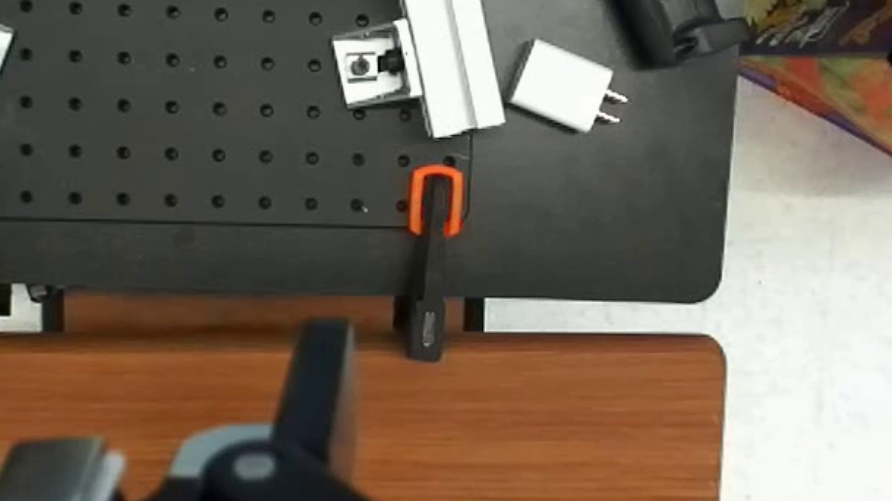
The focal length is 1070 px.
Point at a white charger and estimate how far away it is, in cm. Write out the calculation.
Pixel: (560, 84)
Edges: (516, 69), (603, 103)
Span in pixels = sqrt((603 - 516)^2 + (103 - 69)^2) = 93 px
True span ≈ 5.2 cm
Depth = focal length * true span / span in pixels = 1070 * 5.2 / 93 = 59.8 cm
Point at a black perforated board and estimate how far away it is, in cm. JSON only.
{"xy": [183, 21], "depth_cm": 57.9}
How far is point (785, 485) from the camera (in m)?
1.516
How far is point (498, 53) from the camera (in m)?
0.601
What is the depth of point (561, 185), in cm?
61.7
